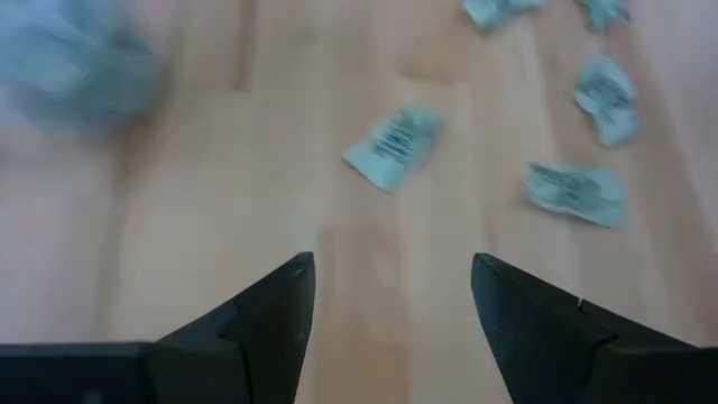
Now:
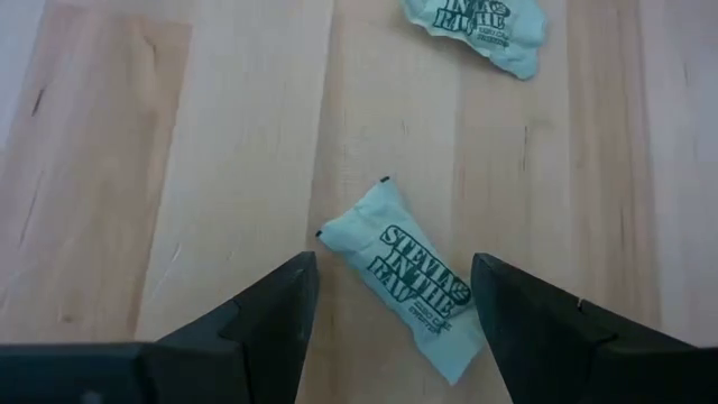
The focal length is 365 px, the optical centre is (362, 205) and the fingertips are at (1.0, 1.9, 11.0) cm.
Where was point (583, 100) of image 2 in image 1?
[660, 234]
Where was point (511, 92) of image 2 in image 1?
[607, 237]
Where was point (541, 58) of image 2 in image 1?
[623, 210]
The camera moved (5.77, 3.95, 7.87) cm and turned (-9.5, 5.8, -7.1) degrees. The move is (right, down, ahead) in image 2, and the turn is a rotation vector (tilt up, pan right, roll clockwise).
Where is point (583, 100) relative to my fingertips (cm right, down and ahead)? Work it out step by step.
Match in image 1: (660, 234)
Lens distortion: small
Without the rotation = (660, 234) rotated by (9.5, -5.8, 7.1) degrees = (600, 205)
Shift in y = 205 − 100 = 105 px
Pixels from centre = 205 − 205 = 0 px
Depth = (focal length × move down − pixels from centre × move ahead) ÷ shift = (365 × 3.95 − 0 × 7.87) ÷ 105 = (1441.75 − 0) ÷ 105 = 1441.75 ÷ 105 = 13.7 cm
Right of the camera = (x − centre x) × depth ÷ focal length = (583 − 362) × 13.7 ÷ 365 = 8.3 cm
Down from the camera = (y − centre y) × depth ÷ focal length = (100 − 205) × 13.7 ÷ 365 = -3.9 cm
Offset = (right, down, depth) − fingertips = (8.3, -3.9, 13.7) − (1.0, 1.9, 11.0) = (7.3, -5.8, 2.7) cm
Would closing now pinch that exact spot? no
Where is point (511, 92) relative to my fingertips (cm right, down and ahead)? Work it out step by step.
Match in image 1: (607, 237)
Lens distortion: small
Without the rotation = (607, 237) rotated by (9.5, -5.8, 7.1) degrees = (554, 202)
Shift in y = 202 − 92 = 110 px
Pixels from centre = 202 − 205 = -3 px
Depth = (focal length × move down − pixels from centre × move ahead) ÷ shift = (365 × 3.95 − (-3) × 7.87) ÷ 110 = (1441.75 − (-23.61)) ÷ 110 = 1465.36 ÷ 110 = 13.3 cm
Right of the camera = (x − centre x) × depth ÷ focal length = (511 − 362) × 13.3 ÷ 365 = 5.4 cm
Down from the camera = (y − centre y) × depth ÷ focal length = (92 − 205) × 13.3 ÷ 365 = -4.1 cm
Offset = (right, down, depth) − fingertips = (5.4, -4.1, 13.3) − (1.0, 1.9, 11.0) = (4.4, -6.0, 2.3) cm
Would closing now pinch that exact spot? no
